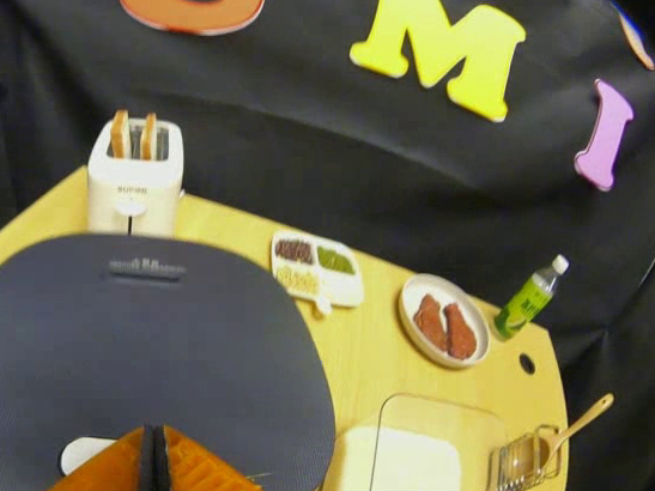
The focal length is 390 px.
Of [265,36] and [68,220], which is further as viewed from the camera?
[265,36]

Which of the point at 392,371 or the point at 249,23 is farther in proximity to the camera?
the point at 249,23

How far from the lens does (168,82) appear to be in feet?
1.920

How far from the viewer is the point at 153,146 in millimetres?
439

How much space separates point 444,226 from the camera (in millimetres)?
821

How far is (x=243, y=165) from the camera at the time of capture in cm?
69.8

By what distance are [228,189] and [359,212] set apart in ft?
0.882

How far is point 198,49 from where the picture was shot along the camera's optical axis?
22.13 inches

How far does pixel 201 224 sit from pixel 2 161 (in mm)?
522

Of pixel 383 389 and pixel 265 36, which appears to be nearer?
pixel 383 389

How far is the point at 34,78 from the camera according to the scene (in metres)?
0.525

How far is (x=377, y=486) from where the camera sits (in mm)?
316

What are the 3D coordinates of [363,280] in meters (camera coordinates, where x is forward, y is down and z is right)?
(0.627, 0.063, 0.061)

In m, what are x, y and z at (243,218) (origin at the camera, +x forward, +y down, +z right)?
(0.644, -0.053, -0.142)

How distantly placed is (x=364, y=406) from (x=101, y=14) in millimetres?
804

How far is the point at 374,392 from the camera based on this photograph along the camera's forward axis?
44.8 cm

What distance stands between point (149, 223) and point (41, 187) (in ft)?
1.706

